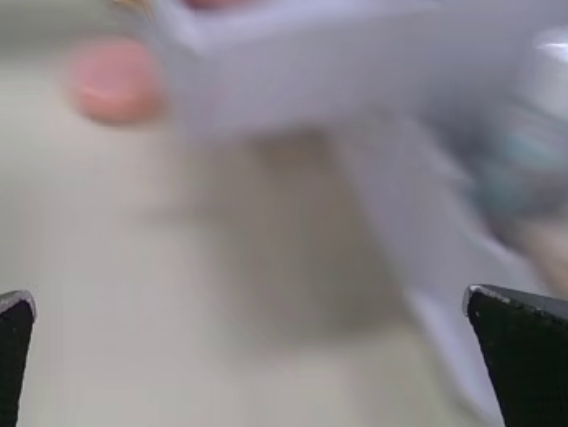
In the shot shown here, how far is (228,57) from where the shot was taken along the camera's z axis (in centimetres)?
21.6

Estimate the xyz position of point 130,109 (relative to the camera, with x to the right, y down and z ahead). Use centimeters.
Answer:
(-8.3, -5.6, 34.2)

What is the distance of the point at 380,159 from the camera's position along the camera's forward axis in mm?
289

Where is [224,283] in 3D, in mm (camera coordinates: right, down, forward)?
(-26, 31, 280)

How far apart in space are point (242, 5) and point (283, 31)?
3.21 inches

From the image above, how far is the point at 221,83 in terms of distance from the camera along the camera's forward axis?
0.732ft

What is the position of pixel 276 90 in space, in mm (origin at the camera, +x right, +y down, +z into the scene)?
(-3, -44, 236)

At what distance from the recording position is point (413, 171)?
267mm

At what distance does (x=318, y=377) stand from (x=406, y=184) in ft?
0.286

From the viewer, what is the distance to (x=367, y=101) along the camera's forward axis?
0.258 metres

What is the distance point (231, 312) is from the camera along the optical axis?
0.271 meters

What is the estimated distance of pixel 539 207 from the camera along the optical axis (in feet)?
0.781

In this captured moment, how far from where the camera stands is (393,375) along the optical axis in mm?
263

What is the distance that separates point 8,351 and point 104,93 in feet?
0.912

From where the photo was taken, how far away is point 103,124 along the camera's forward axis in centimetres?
33.6
